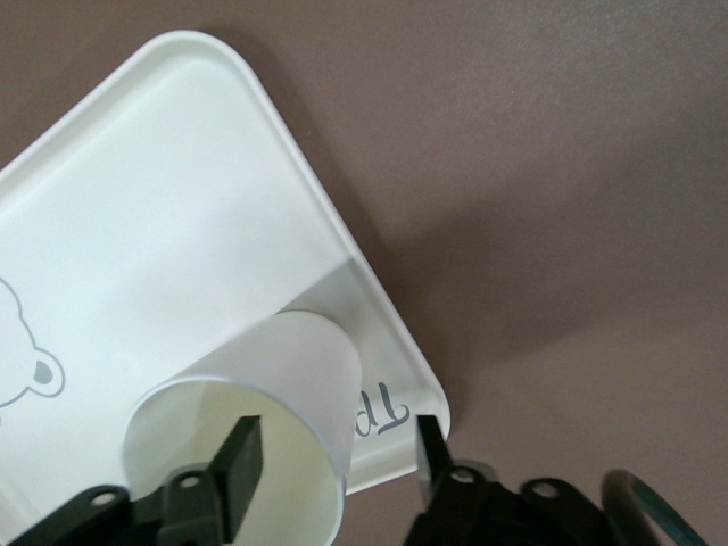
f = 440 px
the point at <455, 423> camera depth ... 21.6 centimetres
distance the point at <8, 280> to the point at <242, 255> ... 13.4 centimetres
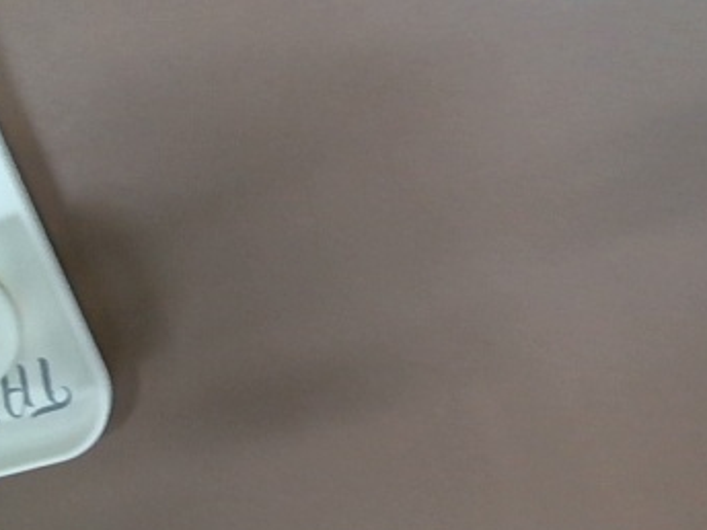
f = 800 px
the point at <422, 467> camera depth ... 34.0 centimetres
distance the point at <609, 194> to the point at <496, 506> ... 14.4 centimetres
